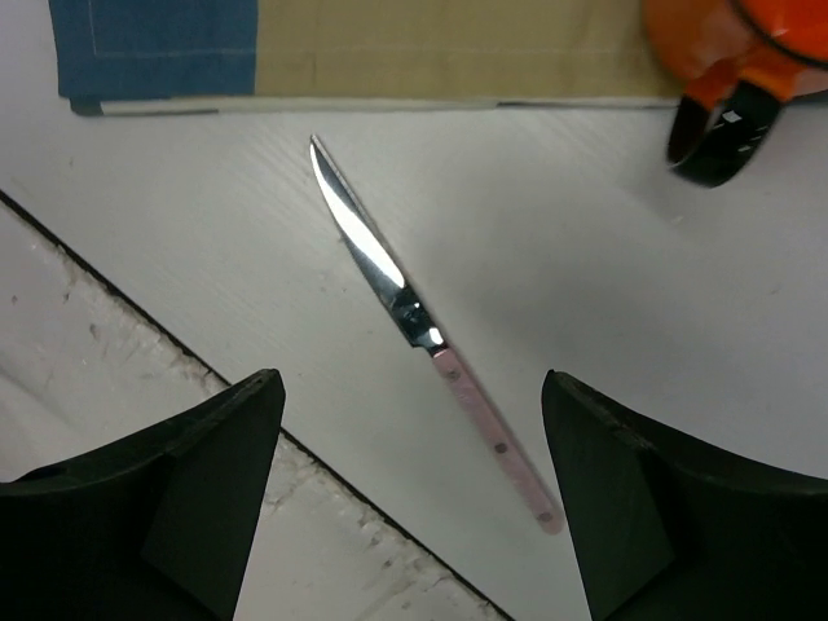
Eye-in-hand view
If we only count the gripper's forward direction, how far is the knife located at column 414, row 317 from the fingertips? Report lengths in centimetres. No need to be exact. 8
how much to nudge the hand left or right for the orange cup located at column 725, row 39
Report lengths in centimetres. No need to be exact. 9 to the right
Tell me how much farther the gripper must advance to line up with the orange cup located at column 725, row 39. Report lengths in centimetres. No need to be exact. 7
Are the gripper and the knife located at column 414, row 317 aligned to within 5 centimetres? no
